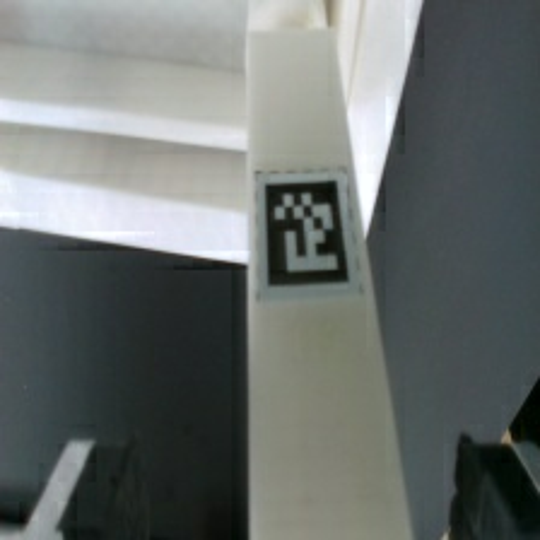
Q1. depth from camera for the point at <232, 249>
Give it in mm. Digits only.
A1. 194

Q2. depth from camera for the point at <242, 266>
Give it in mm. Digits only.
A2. 240

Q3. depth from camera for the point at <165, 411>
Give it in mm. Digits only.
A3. 306

